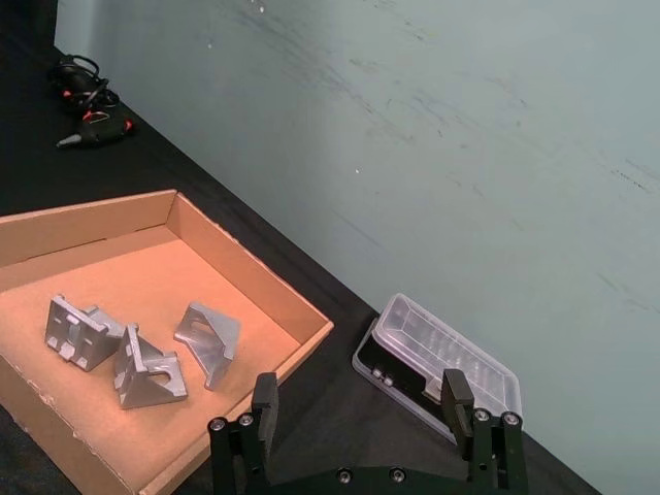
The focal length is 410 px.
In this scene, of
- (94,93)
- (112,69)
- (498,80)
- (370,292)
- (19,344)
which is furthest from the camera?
(112,69)

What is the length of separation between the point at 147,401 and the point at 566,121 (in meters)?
0.617

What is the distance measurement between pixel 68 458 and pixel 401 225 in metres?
0.602

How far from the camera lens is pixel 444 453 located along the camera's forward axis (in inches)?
14.08

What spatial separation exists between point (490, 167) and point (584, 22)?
21.8 centimetres

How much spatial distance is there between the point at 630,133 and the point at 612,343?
12.25 inches

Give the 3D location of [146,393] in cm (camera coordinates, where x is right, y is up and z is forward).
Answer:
(-11.0, -8.7, 24.2)

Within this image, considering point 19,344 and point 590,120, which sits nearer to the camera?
point 19,344

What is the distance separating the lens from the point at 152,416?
0.249 metres

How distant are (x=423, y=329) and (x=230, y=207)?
0.266 metres

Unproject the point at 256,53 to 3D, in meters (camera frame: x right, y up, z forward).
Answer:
(-0.139, 0.372, 0.768)

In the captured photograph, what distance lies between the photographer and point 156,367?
26.8 cm

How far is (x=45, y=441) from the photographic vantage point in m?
0.204

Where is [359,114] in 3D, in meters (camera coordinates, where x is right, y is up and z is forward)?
(0.052, 0.233, 0.707)

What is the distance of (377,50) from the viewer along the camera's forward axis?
2.187 feet

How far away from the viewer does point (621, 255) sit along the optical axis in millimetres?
581

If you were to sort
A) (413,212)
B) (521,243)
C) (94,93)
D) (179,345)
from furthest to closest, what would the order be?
(413,212) > (521,243) > (94,93) > (179,345)

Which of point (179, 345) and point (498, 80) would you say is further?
point (498, 80)

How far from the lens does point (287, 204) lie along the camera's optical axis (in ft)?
2.694

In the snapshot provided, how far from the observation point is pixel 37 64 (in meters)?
0.529

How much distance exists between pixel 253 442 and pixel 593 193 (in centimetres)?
62.2

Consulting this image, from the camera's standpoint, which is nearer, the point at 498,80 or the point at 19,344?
the point at 19,344

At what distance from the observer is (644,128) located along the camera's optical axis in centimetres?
53.4
